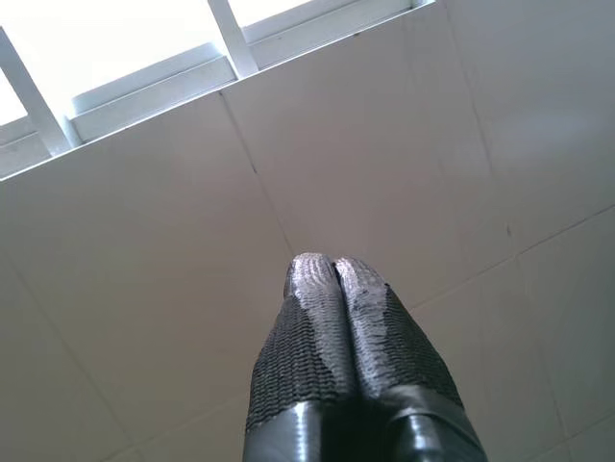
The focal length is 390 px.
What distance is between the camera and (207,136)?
0.30 metres

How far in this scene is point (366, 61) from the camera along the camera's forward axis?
1.014ft

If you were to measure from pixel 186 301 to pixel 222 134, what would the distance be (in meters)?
0.14

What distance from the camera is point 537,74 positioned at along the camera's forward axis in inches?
13.55

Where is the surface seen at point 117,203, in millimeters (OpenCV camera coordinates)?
(-146, -21, 296)

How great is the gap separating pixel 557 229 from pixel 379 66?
24.6 cm

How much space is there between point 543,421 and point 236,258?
0.40 m

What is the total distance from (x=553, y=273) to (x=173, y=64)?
0.43 m

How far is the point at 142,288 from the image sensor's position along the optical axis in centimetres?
31.6

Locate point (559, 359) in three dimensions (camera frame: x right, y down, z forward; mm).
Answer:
(277, 142, 429)

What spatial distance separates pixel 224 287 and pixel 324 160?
13.4 centimetres

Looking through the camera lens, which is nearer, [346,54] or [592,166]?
[346,54]

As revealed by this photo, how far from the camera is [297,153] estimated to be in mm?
314

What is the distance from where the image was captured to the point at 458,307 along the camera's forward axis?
1.264 feet

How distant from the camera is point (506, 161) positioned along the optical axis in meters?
0.36

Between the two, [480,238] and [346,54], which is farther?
[480,238]

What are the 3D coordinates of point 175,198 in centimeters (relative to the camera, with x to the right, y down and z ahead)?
(-10.4, -2.5, 30.3)

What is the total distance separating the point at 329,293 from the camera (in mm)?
72

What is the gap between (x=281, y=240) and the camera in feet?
1.08

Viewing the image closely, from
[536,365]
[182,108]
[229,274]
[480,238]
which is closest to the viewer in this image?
[182,108]

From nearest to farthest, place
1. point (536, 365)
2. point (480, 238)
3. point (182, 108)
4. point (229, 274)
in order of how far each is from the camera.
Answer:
point (182, 108) → point (229, 274) → point (480, 238) → point (536, 365)

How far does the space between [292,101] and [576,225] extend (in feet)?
1.02
